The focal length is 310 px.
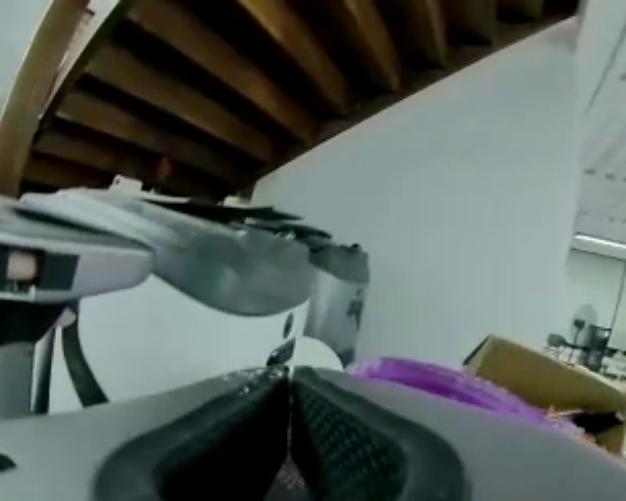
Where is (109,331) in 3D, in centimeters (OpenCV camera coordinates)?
(-30.2, 12.8, 40.8)

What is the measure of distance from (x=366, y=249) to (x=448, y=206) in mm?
469

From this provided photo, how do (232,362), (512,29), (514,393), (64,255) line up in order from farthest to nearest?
(512,29), (514,393), (232,362), (64,255)

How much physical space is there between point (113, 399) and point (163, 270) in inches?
8.82

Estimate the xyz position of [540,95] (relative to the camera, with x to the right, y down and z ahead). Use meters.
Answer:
(1.126, -0.725, 1.218)

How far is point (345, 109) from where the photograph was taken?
1.512 meters

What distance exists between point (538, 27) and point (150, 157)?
2.184m

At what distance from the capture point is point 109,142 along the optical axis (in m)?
1.373

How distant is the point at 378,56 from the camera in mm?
1178

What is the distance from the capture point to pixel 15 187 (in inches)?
35.98

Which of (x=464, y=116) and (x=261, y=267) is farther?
(x=464, y=116)

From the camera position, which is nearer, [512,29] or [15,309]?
[15,309]

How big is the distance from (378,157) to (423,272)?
2.084ft

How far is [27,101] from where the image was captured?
0.848 m

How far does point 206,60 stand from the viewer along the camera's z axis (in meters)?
1.002

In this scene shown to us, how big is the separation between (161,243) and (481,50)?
65.18 inches

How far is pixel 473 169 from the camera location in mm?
1384

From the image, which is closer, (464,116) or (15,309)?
(15,309)

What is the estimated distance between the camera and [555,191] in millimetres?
1256

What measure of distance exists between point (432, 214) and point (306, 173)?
2.408 ft

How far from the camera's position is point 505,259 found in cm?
136.3

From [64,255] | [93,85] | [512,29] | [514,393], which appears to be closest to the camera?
[64,255]

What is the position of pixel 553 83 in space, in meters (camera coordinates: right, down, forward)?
(1.196, -0.786, 1.185)
